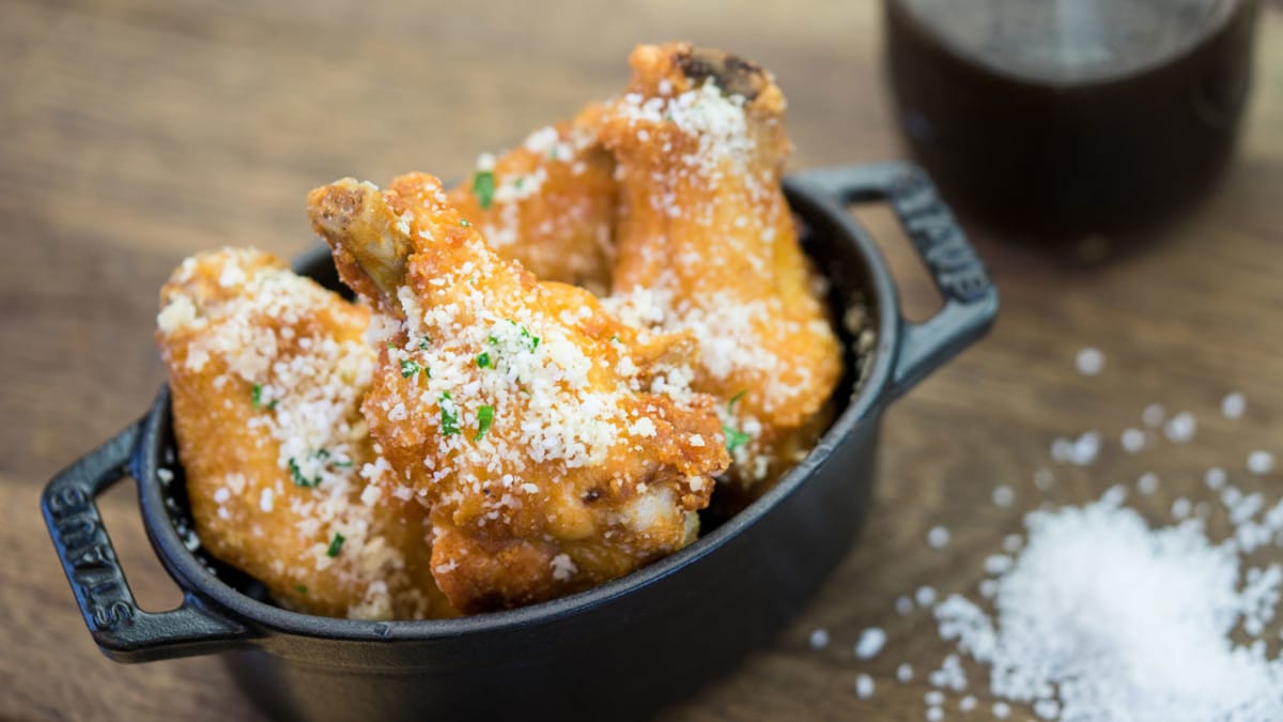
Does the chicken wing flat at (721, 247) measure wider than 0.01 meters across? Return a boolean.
true
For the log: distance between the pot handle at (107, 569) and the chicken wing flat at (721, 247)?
0.119 meters
